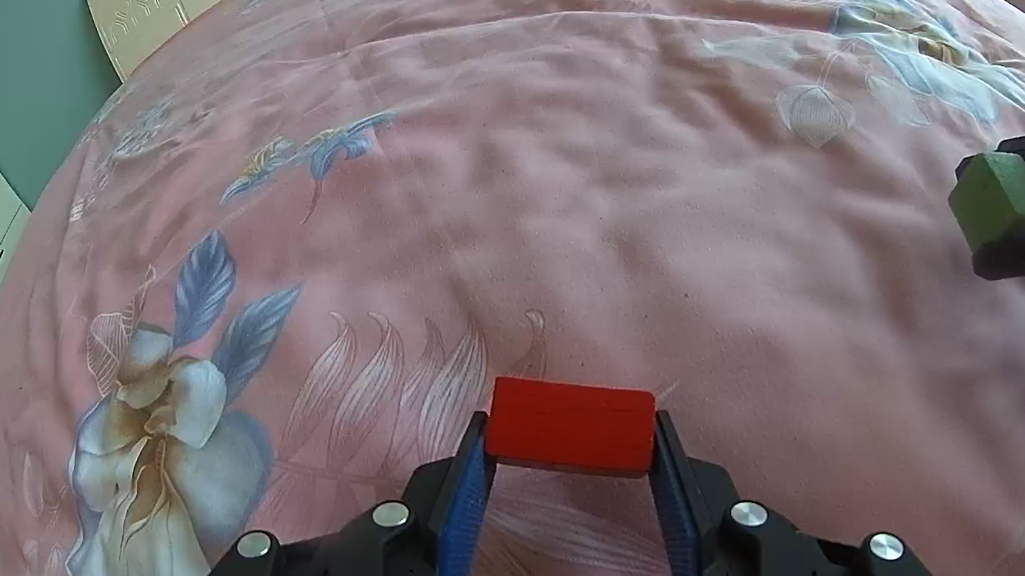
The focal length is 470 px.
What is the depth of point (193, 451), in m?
0.15
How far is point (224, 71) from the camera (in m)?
0.47
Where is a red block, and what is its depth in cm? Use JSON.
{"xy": [572, 427], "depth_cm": 10.7}
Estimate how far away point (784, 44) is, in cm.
26.0
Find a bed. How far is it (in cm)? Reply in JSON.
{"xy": [570, 168], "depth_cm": 21.7}
